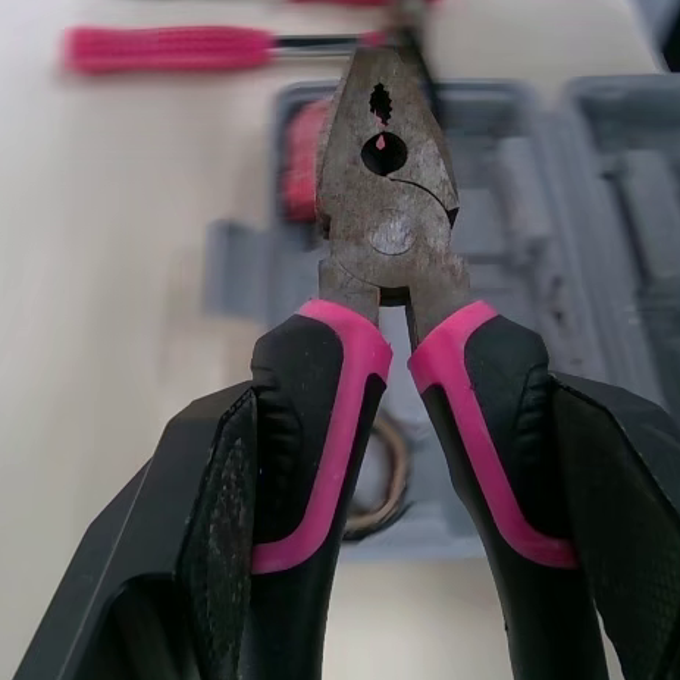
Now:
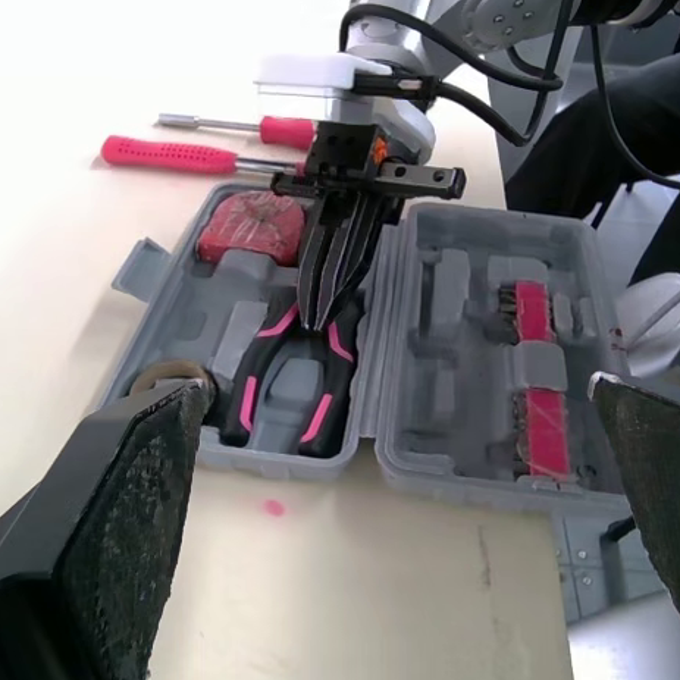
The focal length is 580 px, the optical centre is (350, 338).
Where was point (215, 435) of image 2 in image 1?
[431, 511]
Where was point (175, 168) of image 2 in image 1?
[186, 67]
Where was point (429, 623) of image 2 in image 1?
out of view
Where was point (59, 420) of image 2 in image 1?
hidden
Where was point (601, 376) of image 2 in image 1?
on the gripper
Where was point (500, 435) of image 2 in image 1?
out of view
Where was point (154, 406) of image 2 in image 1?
on the gripper
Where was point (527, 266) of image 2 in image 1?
out of view
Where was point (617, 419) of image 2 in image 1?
on the gripper
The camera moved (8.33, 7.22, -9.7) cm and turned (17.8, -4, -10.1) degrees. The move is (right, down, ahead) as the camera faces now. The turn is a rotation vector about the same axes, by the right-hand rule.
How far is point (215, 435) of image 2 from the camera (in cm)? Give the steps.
Match in image 1: (431, 511)
Lens distortion: small
Corrected for the turn = (431, 511) rotated by (-17.8, 4, 10.1) degrees = (435, 757)
Parallax in y = 757 − 435 = 322 px
Pixels from centre = 757 − 338 = 419 px
Depth = (focal length × move down − pixels from centre × move ahead) ÷ parallax = (580 × 7.22 − 419 × (-9.7)) ÷ 322 = (4187.6 − (-4064.3)) ÷ 322 = 8251.9 ÷ 322 = 25.6 cm
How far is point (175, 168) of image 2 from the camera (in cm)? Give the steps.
Match in image 1: (186, 67)
Lens distortion: small
Corrected for the turn = (186, 67) rotated by (-17.8, 4, 10.1) degrees = (272, 248)
Parallax in x = 272 − 175 = 97 px
Pixels from centre = 272 − 350 = -78 px
Depth = (focal length × move right − pixels from centre × move ahead) ÷ parallax = (580 × 8.33 − (-78) × (-9.7)) ÷ 97 = (4831.4 − 756.6) ÷ 97 = 4074.8 ÷ 97 = 42.0 cm
